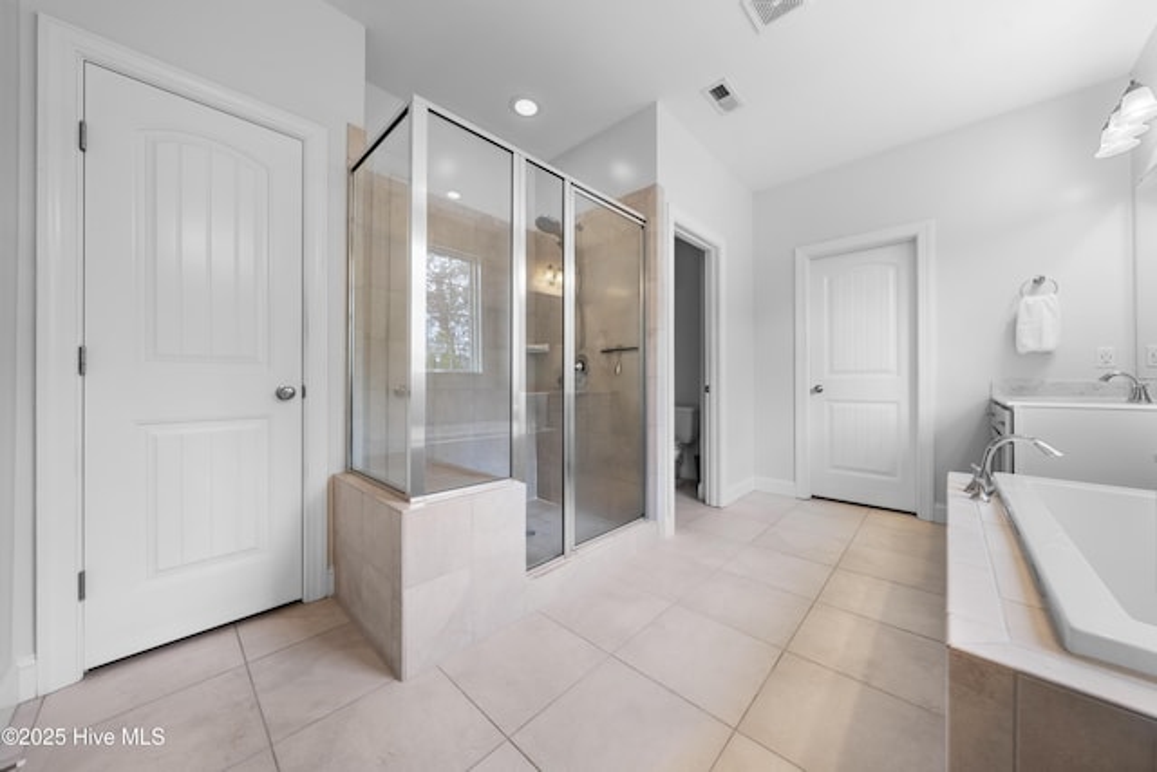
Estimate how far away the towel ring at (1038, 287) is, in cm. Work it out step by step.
Edge pixels: (1019, 289), (1058, 289)
Actual span ≈ 23.6 cm
Span in the image = 1058 − 1019 = 39 px
Focal length ≈ 400 px
Distance from the camera = focal length × actual span ÷ span in the image = 400 × 23.6 ÷ 39 = 242.1 cm
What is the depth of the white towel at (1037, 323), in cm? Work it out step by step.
Edge pixels: (1038, 293), (1038, 353)
Actual span ≈ 34.6 cm
Span in the image = 353 − 293 = 60 px
Distance from the camera = focal length × actual span ÷ span in the image = 400 × 34.6 ÷ 60 = 230.7 cm
